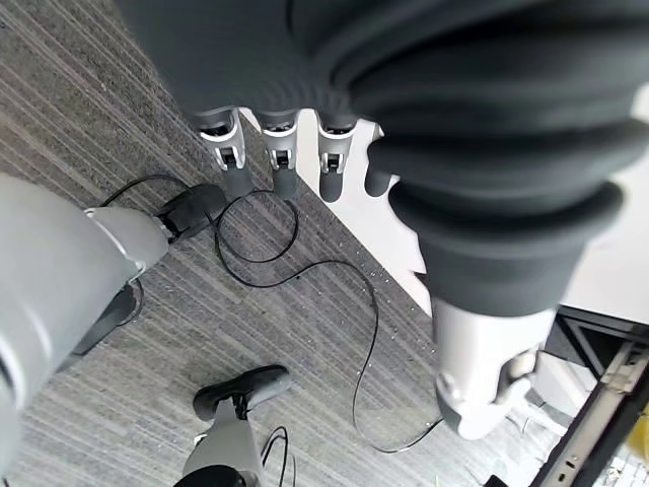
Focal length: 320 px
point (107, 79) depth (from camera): 532 mm
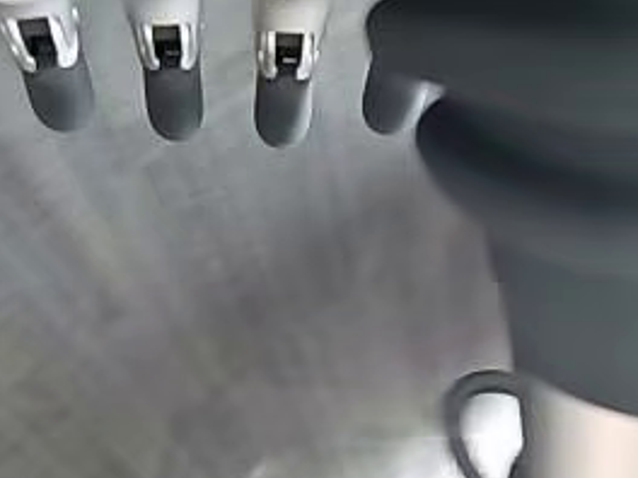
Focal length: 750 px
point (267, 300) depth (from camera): 1200 mm
